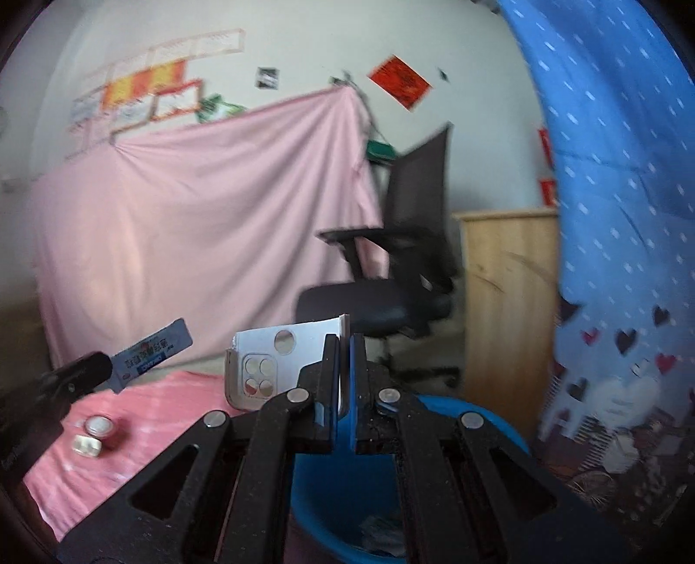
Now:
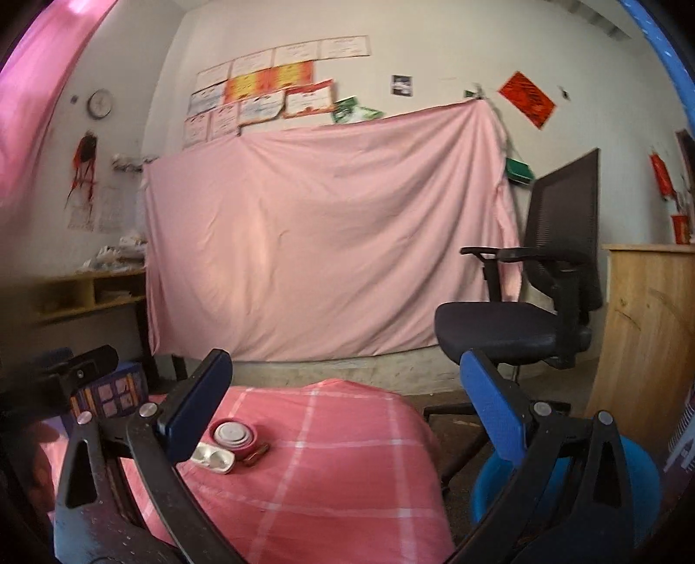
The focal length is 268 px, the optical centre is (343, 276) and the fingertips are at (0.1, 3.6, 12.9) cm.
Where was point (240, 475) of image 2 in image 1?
[105, 457]
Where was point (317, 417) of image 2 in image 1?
[161, 405]
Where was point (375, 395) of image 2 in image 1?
[211, 381]
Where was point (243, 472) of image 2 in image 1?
[107, 454]
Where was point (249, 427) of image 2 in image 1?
[112, 420]
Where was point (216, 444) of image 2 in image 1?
[89, 435]
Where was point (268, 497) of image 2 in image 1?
[120, 471]
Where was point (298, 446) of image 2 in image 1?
[143, 430]
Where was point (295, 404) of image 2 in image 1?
[146, 396]
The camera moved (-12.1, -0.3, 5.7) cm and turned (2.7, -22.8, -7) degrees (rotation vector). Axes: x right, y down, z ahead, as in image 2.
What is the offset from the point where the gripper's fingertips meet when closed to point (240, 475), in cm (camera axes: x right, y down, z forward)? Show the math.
In image 1: (105, 457)
Lens distortion: too large to triangulate
Depth ≈ 19.1 cm
Right of the camera ≈ -10.0 cm
Down from the camera ≈ 19.3 cm
Offset = (right, down, depth) − fingertips = (-10.0, 19.3, 19.1) − (0.1, 3.6, 12.9) = (-10.1, 15.7, 6.2) cm
Between the fingers? no
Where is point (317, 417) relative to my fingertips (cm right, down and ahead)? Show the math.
In image 1: (161, 405)
Lens distortion: too large to triangulate
Depth ≈ 30.1 cm
Right of the camera ≈ -3.3 cm
Down from the camera ≈ 17.6 cm
Offset = (right, down, depth) − fingertips = (-3.3, 17.6, 30.1) − (0.1, 3.6, 12.9) = (-3.4, 14.0, 17.2) cm
Between the fingers? no
